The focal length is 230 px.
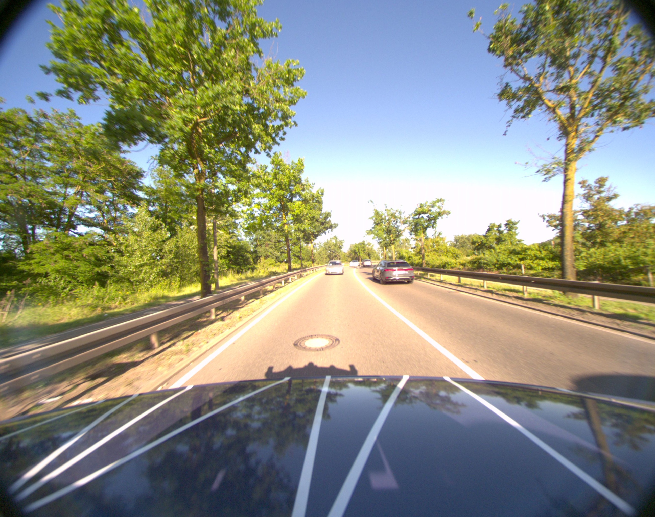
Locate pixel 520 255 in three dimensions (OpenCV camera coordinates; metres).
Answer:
(11.36, -0.34, 13.60)

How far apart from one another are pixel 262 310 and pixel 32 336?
5614 mm

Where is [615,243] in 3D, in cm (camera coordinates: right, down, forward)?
(1304, -77, 1045)

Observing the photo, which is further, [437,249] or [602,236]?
[437,249]

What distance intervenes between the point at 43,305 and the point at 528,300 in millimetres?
18428

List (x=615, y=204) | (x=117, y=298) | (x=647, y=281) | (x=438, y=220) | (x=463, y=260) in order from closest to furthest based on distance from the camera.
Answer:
(x=647, y=281), (x=117, y=298), (x=615, y=204), (x=438, y=220), (x=463, y=260)

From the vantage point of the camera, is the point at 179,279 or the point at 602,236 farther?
the point at 179,279

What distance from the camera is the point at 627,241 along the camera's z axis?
1051 cm

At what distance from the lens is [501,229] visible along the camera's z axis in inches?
963

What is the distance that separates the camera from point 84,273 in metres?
13.2

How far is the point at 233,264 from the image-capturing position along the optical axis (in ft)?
91.0

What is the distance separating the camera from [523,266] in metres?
12.1

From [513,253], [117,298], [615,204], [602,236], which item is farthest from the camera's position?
[513,253]

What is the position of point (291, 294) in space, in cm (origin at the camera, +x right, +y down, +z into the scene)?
(-181, 162, 1111)

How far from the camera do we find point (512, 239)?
22332mm

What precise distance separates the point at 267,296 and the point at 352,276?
11.6m

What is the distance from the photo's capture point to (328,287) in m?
13.2

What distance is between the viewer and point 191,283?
729 inches

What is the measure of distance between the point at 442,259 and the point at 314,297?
2174cm

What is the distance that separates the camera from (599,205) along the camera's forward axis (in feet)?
33.4

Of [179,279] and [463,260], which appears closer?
[179,279]

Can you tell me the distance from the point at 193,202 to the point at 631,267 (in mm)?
14564

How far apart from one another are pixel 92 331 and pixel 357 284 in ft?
38.8
